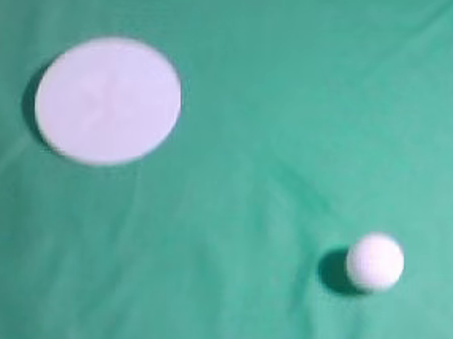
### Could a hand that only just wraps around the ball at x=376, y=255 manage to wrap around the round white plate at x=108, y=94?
no

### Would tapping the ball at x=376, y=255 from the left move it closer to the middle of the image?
no

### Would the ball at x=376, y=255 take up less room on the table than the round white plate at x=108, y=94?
yes

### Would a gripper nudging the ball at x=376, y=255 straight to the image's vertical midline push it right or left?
left

